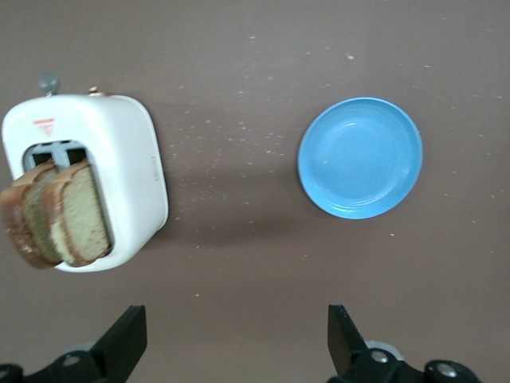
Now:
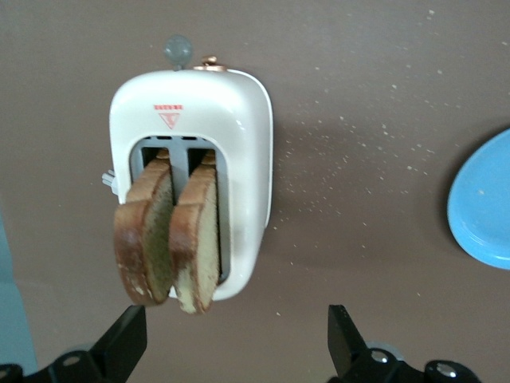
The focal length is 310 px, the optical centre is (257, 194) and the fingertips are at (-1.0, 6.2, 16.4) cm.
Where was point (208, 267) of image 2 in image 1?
[88, 232]
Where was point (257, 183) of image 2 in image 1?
[129, 171]
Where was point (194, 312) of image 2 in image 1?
[73, 261]
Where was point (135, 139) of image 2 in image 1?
[24, 148]
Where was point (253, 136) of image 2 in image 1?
[114, 135]
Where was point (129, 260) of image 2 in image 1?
[15, 225]
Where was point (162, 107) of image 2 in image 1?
[40, 121]
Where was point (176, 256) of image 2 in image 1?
[46, 216]
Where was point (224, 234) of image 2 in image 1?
[105, 212]
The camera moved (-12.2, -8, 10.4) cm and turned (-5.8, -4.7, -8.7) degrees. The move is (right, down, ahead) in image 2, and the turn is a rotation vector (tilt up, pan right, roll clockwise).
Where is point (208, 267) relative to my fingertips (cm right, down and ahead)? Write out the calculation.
Match in image 1: (88, 232)
Lens distortion: small
With the camera's turn undone = (88, 232) rotated by (5.8, 4.7, 8.7) degrees = (119, 177)
Shift in y = 177 − 267 = -90 px
Pixels from centre = 177 − 194 = -17 px
Depth = (focal length × move down − pixels from centre × move ahead) / shift = (310 × (-8) − (-17) × 10.4) / (-90) = (-2480 − (-176.8)) / (-90) = -2303.2 / (-90) = 25.6 cm
Right of the camera = (x − centre x) × depth / focal length = (208 − 257) × 25.6 / 310 = -4.0 cm
Down from the camera = (y − centre y) × depth / focal length = (267 − 194) × 25.6 / 310 = 6.0 cm
From the fingertips = (right, down, depth) − fingertips = (-4.0, 6.0, 25.6) − (-1.0, 6.2, 16.4) = (-3.0, -0.2, 9.2) cm
Would closing now pinch that exact spot? no
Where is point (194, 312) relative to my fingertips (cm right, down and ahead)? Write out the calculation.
Match in image 1: (73, 261)
Lens distortion: small
With the camera's turn undone = (73, 261) rotated by (5.8, 4.7, 8.7) degrees = (103, 202)
Shift in y = 202 − 312 = -110 px
Pixels from centre = 202 − 194 = 8 px
Depth = (focal length × move down − pixels from centre × move ahead) / shift = (310 × (-8) − 8 × 10.4) / (-110) = (-2480 − 83.2) / (-110) = -2563.2 / (-110) = 23.3 cm
Right of the camera = (x − centre x) × depth / focal length = (194 − 257) × 23.3 / 310 = -4.7 cm
Down from the camera = (y − centre y) × depth / focal length = (312 − 194) × 23.3 / 310 = 8.9 cm
From the fingertips = (right, down, depth) − fingertips = (-4.7, 8.9, 23.3) − (-1.0, 6.2, 16.4) = (-3.7, 2.7, 6.9) cm
Would closing now pinch that exact spot? no
